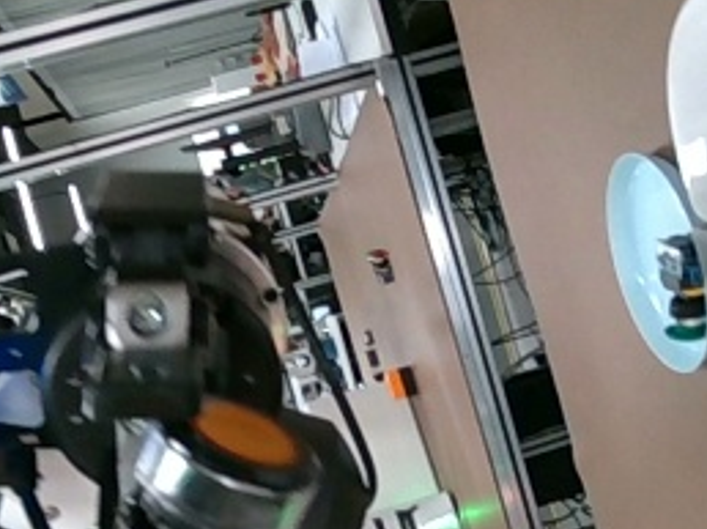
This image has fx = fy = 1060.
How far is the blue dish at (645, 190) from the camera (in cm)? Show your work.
Actual size ~ 18.7 cm
Opposite edges: (633, 155), (683, 372)
Size in the image = sqrt((683 - 633)**2 + (372 - 155)**2) = 223 px
Distance = focal length * actual size / size in the image = 1060 * 18.7 / 223 = 88.9 cm
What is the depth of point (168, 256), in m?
0.328
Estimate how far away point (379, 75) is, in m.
2.075
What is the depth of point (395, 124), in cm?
208.9
